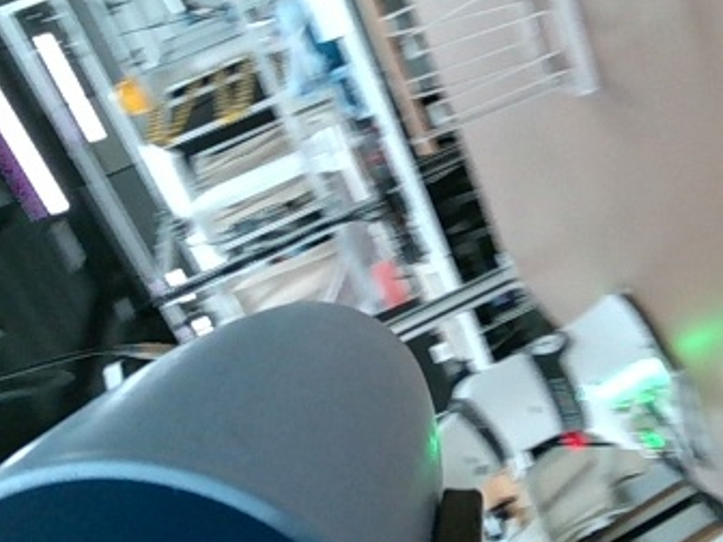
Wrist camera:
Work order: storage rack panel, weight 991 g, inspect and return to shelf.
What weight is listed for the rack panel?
991 g
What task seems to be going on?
Unclear; the camera seems to be moving in a workspace with racks.
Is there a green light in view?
Yes, at the right.
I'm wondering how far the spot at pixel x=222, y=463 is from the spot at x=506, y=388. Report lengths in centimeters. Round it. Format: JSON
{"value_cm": 87}
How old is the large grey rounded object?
Can't tell from the photo.
